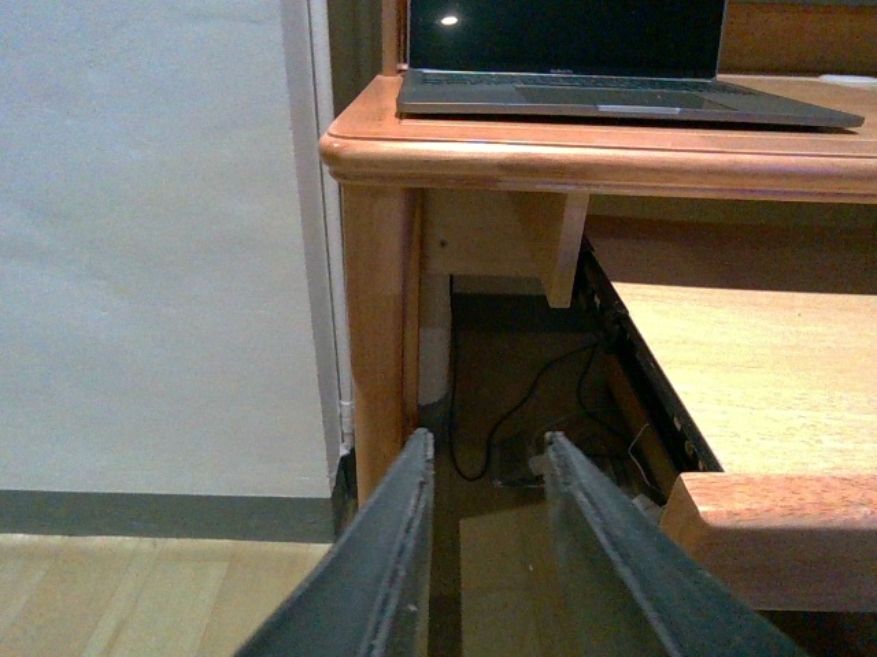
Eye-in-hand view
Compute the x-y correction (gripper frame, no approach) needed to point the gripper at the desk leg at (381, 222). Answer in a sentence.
The alignment correction needed for the desk leg at (381, 222) in the end effector's frame is 4.2 centimeters to the left and 3.4 centimeters down.
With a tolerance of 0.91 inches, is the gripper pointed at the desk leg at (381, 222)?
no
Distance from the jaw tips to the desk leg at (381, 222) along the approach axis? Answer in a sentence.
In the gripper's forward direction, the gap from the tips to the desk leg at (381, 222) measures 23.6 centimeters.
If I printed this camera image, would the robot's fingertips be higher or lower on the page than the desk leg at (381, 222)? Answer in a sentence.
The robot's fingertips are lower in the camera image.
